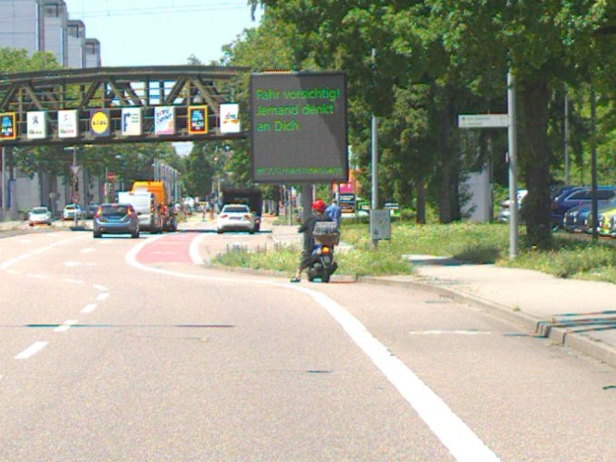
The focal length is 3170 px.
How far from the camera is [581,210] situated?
2957 inches

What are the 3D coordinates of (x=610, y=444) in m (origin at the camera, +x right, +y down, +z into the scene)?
(1.86, 1.30, 19.48)

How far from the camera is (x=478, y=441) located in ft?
64.5

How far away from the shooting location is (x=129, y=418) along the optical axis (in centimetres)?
2120

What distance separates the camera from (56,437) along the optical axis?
19.6m

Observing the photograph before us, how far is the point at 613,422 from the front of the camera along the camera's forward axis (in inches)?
839

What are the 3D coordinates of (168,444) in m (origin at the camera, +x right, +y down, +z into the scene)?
(-0.84, 1.28, 19.12)

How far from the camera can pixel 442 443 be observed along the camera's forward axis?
765 inches

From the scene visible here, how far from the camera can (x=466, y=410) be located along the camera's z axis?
22265 mm

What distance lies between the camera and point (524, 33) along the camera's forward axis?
52.7 meters

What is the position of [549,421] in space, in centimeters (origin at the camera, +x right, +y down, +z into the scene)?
(163, 128, 2139)

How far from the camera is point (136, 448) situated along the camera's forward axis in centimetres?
1872
